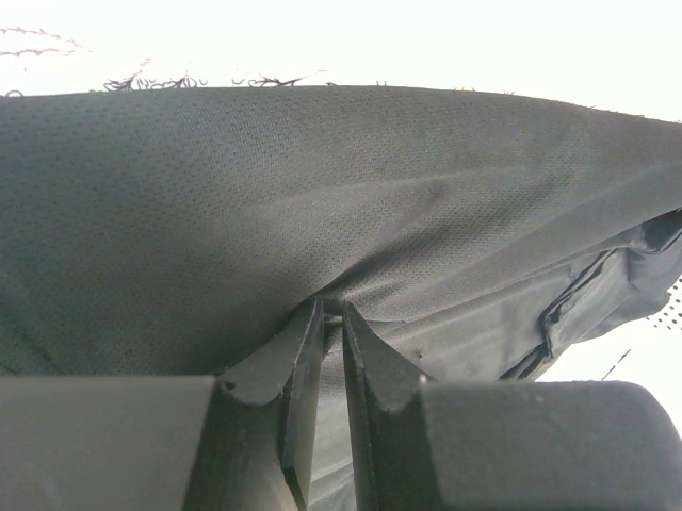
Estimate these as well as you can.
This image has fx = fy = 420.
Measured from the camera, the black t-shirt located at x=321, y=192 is 11.8cm away.
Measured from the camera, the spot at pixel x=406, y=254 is 15.3cm away.
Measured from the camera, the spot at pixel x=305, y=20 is 9.1cm away.
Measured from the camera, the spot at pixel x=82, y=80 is 7.6cm away.
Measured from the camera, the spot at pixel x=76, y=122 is 7.8cm away.
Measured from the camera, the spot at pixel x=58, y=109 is 7.6cm away.
